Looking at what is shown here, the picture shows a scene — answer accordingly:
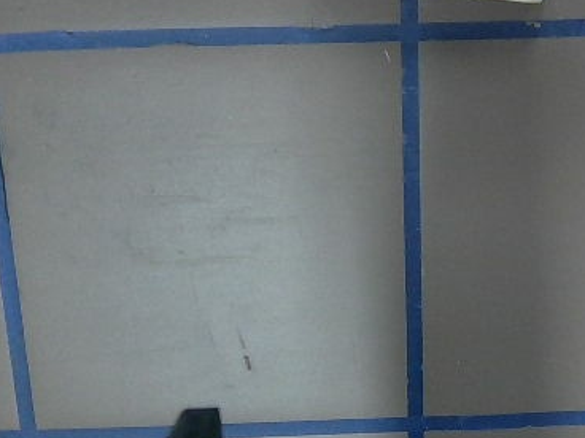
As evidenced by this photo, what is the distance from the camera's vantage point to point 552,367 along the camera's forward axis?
44.0 cm

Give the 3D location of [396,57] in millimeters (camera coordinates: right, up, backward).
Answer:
(59, 91, -417)

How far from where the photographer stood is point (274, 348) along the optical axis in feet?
1.496

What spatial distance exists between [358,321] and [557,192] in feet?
0.463

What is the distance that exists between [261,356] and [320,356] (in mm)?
36

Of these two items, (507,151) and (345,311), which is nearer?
(507,151)

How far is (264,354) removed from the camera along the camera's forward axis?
45.7 centimetres

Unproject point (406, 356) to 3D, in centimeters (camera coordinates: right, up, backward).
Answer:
(6.9, -8.4, -44.8)

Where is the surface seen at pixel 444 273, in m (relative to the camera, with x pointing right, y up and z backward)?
(0.090, -0.033, -0.436)

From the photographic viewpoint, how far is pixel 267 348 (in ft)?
1.497

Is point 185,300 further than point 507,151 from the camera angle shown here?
Yes

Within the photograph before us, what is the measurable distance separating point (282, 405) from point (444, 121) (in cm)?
20.0

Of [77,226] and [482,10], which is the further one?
[77,226]

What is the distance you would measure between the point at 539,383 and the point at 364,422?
111 mm

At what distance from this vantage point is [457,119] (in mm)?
420

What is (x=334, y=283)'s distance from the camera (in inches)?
17.50

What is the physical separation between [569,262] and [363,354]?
13.7cm

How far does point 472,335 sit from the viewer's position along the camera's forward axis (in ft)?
1.449

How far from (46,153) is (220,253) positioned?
0.371 ft

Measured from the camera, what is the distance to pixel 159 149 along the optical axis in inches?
17.36

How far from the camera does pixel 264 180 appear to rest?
43.8cm
